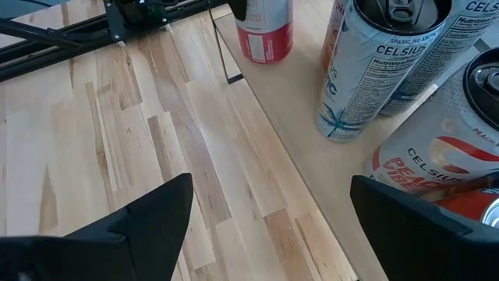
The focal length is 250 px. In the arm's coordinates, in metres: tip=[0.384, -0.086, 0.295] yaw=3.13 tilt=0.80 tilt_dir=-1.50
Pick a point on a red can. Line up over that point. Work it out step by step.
Red can: at (266, 28)
Where the gripper would land: (279, 238)
Error right in the image ≈ -0.005 m
Error up in the image ≈ 0.191 m
Image right, in the arm's axes = (cos(yaw), sin(yaw)) = (cos(3.13), sin(3.13)) = (-1.000, 0.012)
Image up, in the arm's axes = (-sin(yaw), cos(yaw)) = (-0.012, -1.000)
Move = error right × image right + error up × image up = -0.005 × (-1.000, 0.012) + 0.191 × (-0.012, -1.000) = (0.003, -0.191) m
Goal = tip + move = (0.384, -0.086) + (0.003, -0.191) = (0.387, -0.277) m
Length of the move = √(0.003² + (-0.191)²) = 0.191 m
Lined up before the move (within 0.02 m)? 0.191 ≥ 0.02, so no
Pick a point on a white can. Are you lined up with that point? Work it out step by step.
White can: at (439, 152)
Where the gripper would land: (279, 238)
Error right in the image ≈ 0.096 m
Error up in the image ≈ 0.027 m
Image right, in the arm's axes = (cos(yaw), sin(yaw)) = (cos(3.13), sin(3.13)) = (-1.000, 0.012)
Image up, in the arm's axes = (-sin(yaw), cos(yaw)) = (-0.012, -1.000)
Move = error right × image right + error up × image up = 0.096 × (-1.000, 0.012) + 0.027 × (-0.012, -1.000) = (-0.096, -0.026) m
Goal = tip + move = (0.384, -0.086) + (-0.096, -0.026) = (0.288, -0.112) m
Length of the move = √((-0.096)² + (-0.026)²) = 0.099 m
Lined up (within 0.02 m)? 0.099 ≥ 0.02, so no
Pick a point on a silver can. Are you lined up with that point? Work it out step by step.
Silver can: at (391, 28)
Where the gripper would land: (279, 238)
Error right in the image ≈ 0.066 m
Error up in the image ≈ 0.087 m
Image right, in the arm's axes = (cos(yaw), sin(yaw)) = (cos(3.13), sin(3.13)) = (-1.000, 0.012)
Image up, in the arm's axes = (-sin(yaw), cos(yaw)) = (-0.012, -1.000)
Move = error right × image right + error up × image up = 0.066 × (-1.000, 0.012) + 0.087 × (-0.012, -1.000) = (-0.067, -0.086) m
Goal = tip + move = (0.384, -0.086) + (-0.067, -0.086) = (0.317, -0.172) m
Length of the move = √((-0.067)² + (-0.086)²) = 0.109 m
Lined up (within 0.02 m)? 0.109 ≥ 0.02, so no
